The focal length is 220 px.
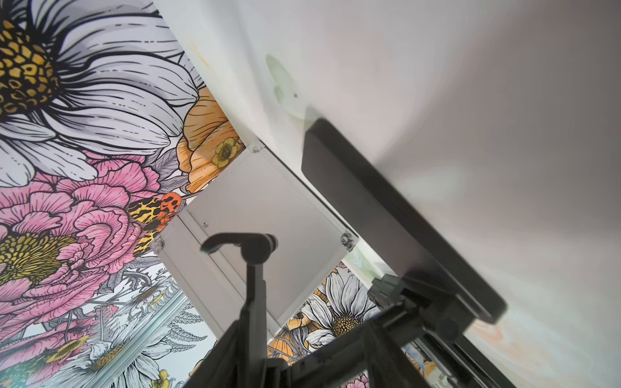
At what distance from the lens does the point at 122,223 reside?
32.5cm

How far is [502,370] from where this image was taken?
0.552 ft

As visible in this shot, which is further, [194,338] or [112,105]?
[194,338]

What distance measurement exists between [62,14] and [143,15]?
0.173 feet

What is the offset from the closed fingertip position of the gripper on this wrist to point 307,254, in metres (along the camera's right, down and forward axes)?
(0.001, -0.002, 0.124)

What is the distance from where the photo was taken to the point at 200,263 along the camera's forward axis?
0.735 ft

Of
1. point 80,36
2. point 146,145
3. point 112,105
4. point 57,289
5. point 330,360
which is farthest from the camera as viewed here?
point 57,289

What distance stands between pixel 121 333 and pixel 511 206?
0.82m

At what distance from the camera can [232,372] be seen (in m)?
0.07

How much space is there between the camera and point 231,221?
0.764ft

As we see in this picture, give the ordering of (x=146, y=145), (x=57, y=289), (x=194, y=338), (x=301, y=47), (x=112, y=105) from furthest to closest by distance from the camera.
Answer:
(x=194, y=338), (x=57, y=289), (x=146, y=145), (x=112, y=105), (x=301, y=47)

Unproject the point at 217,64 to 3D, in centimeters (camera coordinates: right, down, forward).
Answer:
(-6.8, -10.1, 17.0)

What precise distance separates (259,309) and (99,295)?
1.593 ft

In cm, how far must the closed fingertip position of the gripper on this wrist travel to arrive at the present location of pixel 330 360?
3.2

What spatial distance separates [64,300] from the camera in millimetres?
347

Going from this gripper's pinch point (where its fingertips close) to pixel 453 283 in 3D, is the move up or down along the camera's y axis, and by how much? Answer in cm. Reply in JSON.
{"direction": "up", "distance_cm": 1.8}

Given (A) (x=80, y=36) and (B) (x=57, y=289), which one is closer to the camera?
(A) (x=80, y=36)

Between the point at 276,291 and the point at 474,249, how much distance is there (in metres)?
0.17

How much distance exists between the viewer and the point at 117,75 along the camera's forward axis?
201 millimetres

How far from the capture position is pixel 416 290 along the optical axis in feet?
0.41

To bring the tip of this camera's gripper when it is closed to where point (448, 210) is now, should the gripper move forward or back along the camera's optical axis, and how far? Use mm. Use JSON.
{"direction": "back", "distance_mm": 19}

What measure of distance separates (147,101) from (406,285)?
0.30 meters

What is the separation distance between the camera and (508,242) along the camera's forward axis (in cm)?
6.5

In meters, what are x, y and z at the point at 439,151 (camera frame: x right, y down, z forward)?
(0.038, -0.013, 0.060)

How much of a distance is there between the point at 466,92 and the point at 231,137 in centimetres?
38.5

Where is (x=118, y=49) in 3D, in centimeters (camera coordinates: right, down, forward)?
(-16.3, -12.5, 19.0)

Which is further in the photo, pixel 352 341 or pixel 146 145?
pixel 146 145
